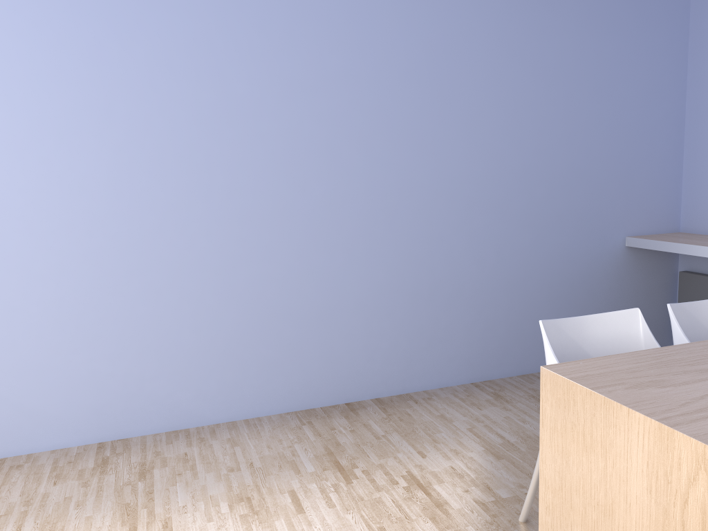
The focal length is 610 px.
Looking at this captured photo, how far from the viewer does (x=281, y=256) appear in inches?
131

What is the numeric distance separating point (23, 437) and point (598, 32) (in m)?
3.96

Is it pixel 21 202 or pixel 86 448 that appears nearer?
pixel 21 202

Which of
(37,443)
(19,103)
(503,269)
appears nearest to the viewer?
(19,103)

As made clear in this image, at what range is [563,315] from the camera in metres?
3.99

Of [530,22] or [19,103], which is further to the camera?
[530,22]

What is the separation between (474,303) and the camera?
3.76 m

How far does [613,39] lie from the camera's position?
3.83 m

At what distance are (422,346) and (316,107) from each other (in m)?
1.52

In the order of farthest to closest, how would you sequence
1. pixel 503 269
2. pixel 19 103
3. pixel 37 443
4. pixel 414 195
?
1. pixel 503 269
2. pixel 414 195
3. pixel 37 443
4. pixel 19 103

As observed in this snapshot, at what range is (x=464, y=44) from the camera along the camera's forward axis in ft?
11.5

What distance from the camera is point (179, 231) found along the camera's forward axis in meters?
3.15

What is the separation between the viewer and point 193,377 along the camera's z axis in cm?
327

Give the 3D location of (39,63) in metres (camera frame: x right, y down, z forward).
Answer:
(-1.46, -0.93, 2.84)

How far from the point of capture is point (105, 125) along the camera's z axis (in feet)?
9.74

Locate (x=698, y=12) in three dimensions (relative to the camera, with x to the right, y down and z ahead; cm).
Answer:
(221, -162, 393)

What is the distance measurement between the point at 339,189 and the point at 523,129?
3.99ft

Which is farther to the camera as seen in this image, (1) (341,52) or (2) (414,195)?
(2) (414,195)

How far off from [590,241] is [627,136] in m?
0.72

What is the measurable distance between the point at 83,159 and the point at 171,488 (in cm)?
159

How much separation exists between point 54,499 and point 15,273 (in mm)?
1067

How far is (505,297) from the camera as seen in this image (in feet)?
12.6

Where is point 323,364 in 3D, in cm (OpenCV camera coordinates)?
(-17, 56, 350)
